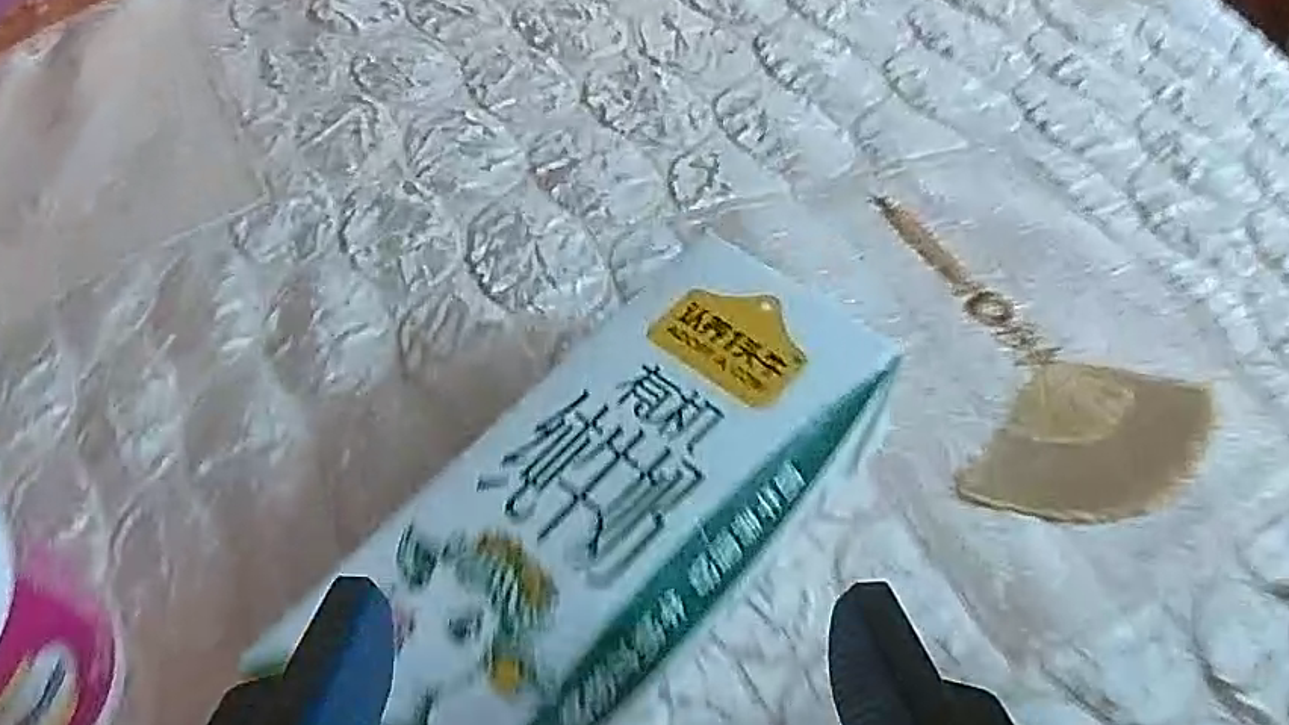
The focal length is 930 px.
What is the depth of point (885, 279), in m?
0.218
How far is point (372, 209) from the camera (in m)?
0.240
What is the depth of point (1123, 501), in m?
0.181
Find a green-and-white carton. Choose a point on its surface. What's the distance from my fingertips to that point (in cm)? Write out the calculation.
Where the fingertips would meet: at (607, 623), depth ≈ 13.1 cm
Green-and-white carton: at (608, 513), depth ≈ 14.4 cm
Forward = object depth - fingertip depth = 14.4 - 13.1 = 1.3 cm
Right of the fingertips ≈ 0.0 cm
Down from the fingertips ≈ -1.4 cm
Distance = √(forward² + right² + down²) = √(1.3² + 0.0² + (-1.4)²) = 1.9 cm
